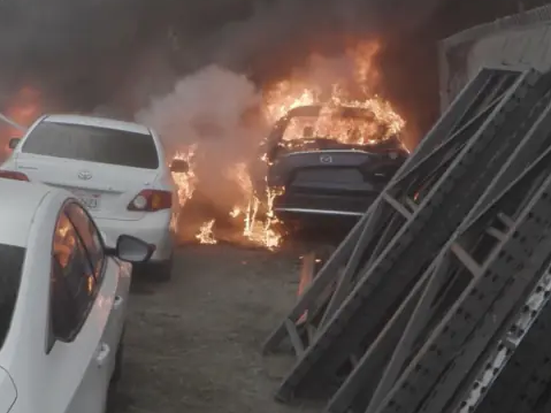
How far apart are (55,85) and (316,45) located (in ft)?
16.3

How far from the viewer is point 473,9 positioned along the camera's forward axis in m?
18.9

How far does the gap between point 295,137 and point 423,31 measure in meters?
7.26

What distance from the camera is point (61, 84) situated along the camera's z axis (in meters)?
17.9

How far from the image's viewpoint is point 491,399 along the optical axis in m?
4.00

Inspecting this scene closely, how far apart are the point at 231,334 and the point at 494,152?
2.78 metres

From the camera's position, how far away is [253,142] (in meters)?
14.2

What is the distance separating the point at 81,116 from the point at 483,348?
6343 millimetres

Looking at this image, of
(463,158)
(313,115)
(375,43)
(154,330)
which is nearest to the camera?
(463,158)

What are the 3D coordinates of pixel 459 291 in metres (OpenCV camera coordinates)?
(1.04, 0.48, 5.30)

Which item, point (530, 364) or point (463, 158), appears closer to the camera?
point (530, 364)

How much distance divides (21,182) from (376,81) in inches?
532

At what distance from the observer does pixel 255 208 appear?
1246cm

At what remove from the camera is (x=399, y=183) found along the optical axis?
6.98m

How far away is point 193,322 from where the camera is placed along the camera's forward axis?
774 cm

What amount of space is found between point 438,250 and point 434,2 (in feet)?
42.5

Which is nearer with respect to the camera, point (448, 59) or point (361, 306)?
point (361, 306)

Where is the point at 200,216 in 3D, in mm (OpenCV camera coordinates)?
(-1012, 141, 12804)

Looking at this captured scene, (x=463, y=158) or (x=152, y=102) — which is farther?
(x=152, y=102)

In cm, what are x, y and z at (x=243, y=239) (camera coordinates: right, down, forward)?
(-40, 42, 1181)

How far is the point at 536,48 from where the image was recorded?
952 centimetres

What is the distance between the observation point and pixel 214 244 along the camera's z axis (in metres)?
11.4

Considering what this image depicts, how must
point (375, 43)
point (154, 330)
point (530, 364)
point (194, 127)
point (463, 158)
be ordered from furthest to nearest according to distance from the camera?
1. point (375, 43)
2. point (194, 127)
3. point (154, 330)
4. point (463, 158)
5. point (530, 364)
